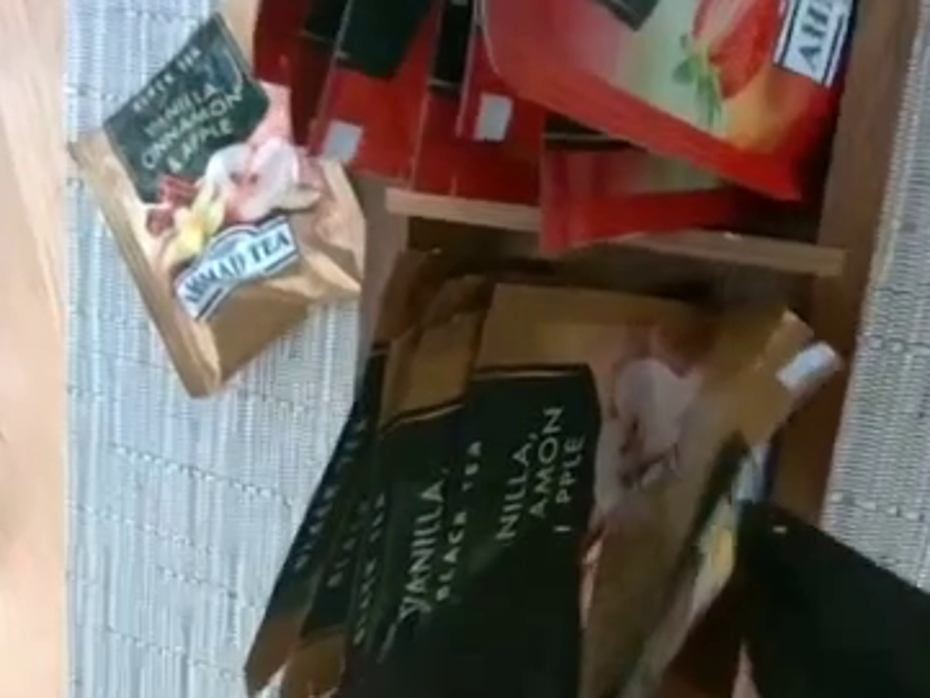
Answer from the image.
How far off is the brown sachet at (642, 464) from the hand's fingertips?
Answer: around 1.2 cm
